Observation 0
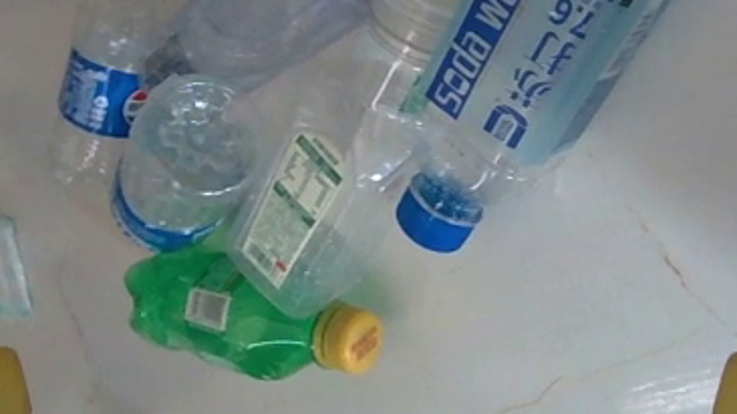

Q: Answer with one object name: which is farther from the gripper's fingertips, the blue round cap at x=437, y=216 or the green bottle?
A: The green bottle.
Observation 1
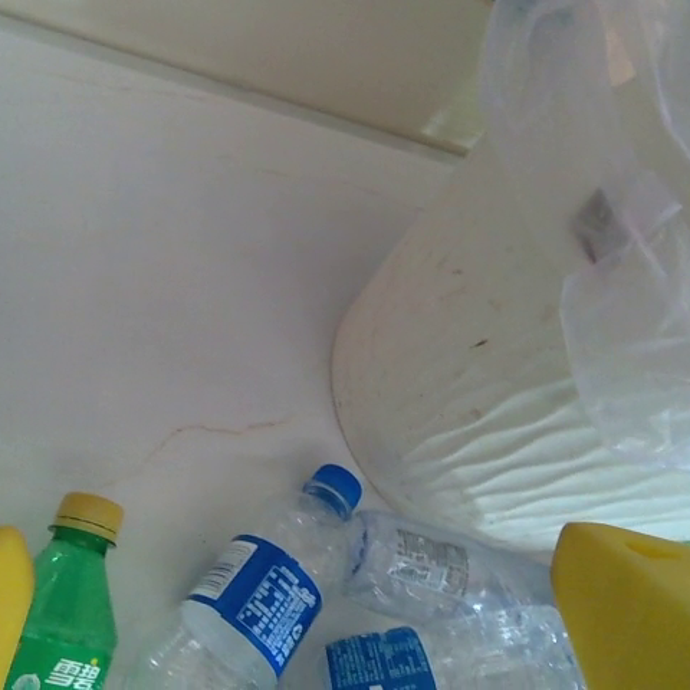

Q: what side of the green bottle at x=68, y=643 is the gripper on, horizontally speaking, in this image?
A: Right.
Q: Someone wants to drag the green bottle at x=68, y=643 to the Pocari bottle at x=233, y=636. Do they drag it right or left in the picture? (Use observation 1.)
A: Right.
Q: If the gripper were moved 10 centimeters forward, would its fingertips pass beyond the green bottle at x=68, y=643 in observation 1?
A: Yes.
